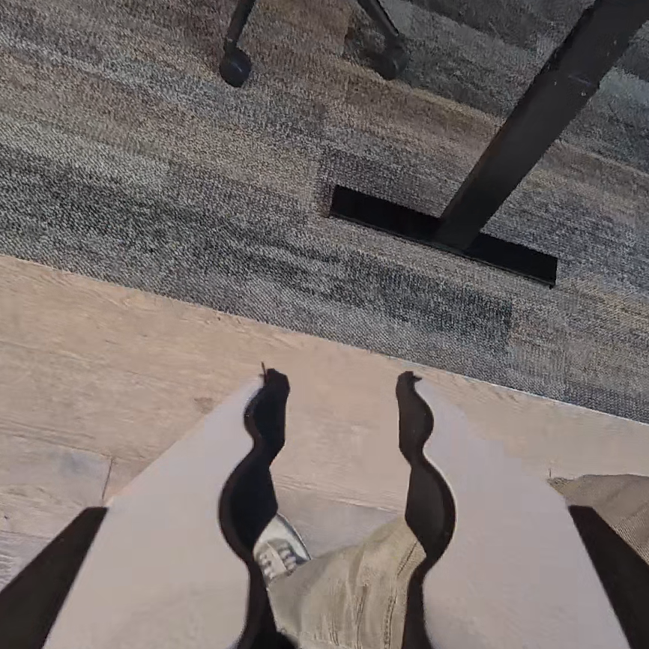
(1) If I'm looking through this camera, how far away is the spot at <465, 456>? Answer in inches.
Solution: It's 4.1 in away.
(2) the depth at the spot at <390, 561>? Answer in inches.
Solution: About 21.5 in.
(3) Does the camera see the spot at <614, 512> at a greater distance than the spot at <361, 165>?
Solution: no
